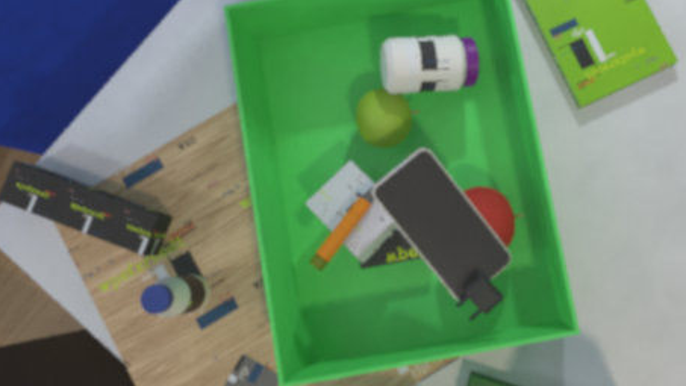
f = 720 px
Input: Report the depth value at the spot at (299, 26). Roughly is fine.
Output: About 86 centimeters
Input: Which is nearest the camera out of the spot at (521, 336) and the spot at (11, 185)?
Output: The spot at (521, 336)
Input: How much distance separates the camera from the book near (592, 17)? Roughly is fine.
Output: About 81 centimeters
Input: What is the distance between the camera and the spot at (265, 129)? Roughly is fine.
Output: About 84 centimeters
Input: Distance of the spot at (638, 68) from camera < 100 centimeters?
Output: Yes
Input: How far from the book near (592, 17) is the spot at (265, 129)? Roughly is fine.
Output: About 40 centimeters
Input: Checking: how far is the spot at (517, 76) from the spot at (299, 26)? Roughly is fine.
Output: About 27 centimeters
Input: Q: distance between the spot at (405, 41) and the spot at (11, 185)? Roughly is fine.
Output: About 49 centimeters
